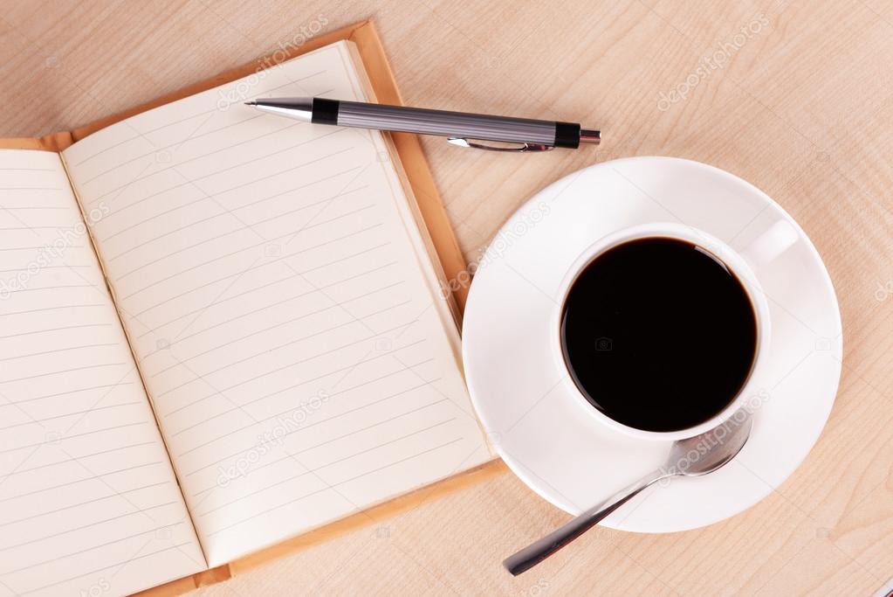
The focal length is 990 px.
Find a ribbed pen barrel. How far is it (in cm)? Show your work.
Location: (444, 122)
Edges: (338, 114), (553, 133)
Size in the image = sqrt((553 - 338)^2 + (133 - 114)^2) = 216 px
Physical size: about 8.9 cm
Depth = focal length * physical size / size in the image = 990 * 8.9 / 216 = 40.8 cm
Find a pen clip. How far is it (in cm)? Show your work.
Location: (499, 149)
Edges: (447, 142), (553, 149)
Size in the image = sqrt((553 - 447)^2 + (149 - 142)^2) = 106 px
Physical size: about 4.5 cm
Depth = focal length * physical size / size in the image = 990 * 4.5 / 106 = 42.0 cm
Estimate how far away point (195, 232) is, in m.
0.41
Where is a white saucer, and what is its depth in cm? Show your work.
Location: (546, 388)
Edges: (463, 326), (841, 364)
Size in the image = sqrt((841 - 463)^2 + (364 - 326)^2) = 380 px
Physical size: about 14.5 cm
Depth = focal length * physical size / size in the image = 990 * 14.5 / 380 = 37.8 cm
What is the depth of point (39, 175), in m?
0.41
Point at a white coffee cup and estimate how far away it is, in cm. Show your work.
Location: (732, 266)
Edges: (575, 394), (782, 240)
Size in the image = sqrt((782 - 575)^2 + (394 - 240)^2) = 258 px
Physical size: about 9.3 cm
Depth = focal length * physical size / size in the image = 990 * 9.3 / 258 = 35.7 cm
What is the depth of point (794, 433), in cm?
37.7
